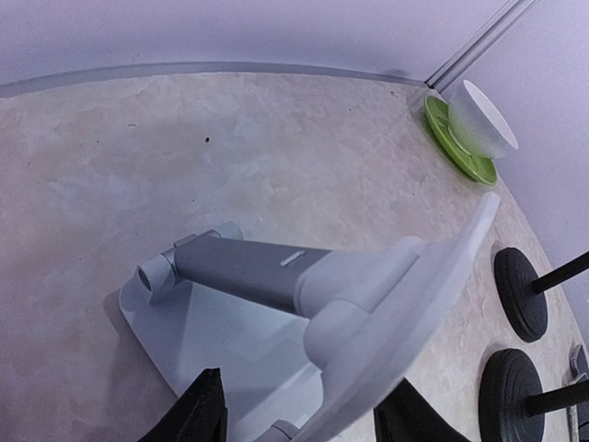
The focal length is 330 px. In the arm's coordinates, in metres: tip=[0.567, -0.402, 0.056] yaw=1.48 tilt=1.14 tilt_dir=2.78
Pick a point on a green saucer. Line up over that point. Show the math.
Green saucer: at (473, 170)
Where the gripper would land: (252, 391)
Error right in the picture ≈ 0.257 m
Error up in the picture ≈ 0.234 m
Picture right, in the arm's axes = (cos(yaw), sin(yaw)) = (cos(1.48), sin(1.48)) = (0.091, 0.996)
Picture up, in the arm's axes = (-sin(yaw), cos(yaw)) = (-0.996, 0.091)
Move = error right × picture right + error up × picture up = 0.257 × (0.091, 0.996) + 0.234 × (-0.996, 0.091) = (-0.210, 0.277) m
Goal = tip + move = (0.567, -0.402) + (-0.210, 0.277) = (0.357, -0.125) m
Length of the move = √((-0.210)² + 0.277²) = 0.348 m
Lined up to begin with (within 0.02 m)? 0.348 ≥ 0.02, so no
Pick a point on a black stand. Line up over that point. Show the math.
Black stand: at (520, 287)
Where the gripper would land: (252, 391)
Error right in the picture ≈ 0.280 m
Error up in the picture ≈ 0.088 m
Picture right, in the arm's axes = (cos(yaw), sin(yaw)) = (cos(1.48), sin(1.48)) = (0.091, 0.996)
Picture up, in the arm's axes = (-sin(yaw), cos(yaw)) = (-0.996, 0.091)
Move = error right × picture right + error up × picture up = 0.280 × (0.091, 0.996) + 0.088 × (-0.996, 0.091) = (-0.062, 0.287) m
Goal = tip + move = (0.567, -0.402) + (-0.062, 0.287) = (0.505, -0.115) m
Length of the move = √((-0.062)² + 0.287²) = 0.294 m
Lined up to begin with (within 0.02 m)? 0.294 ≥ 0.02, so no
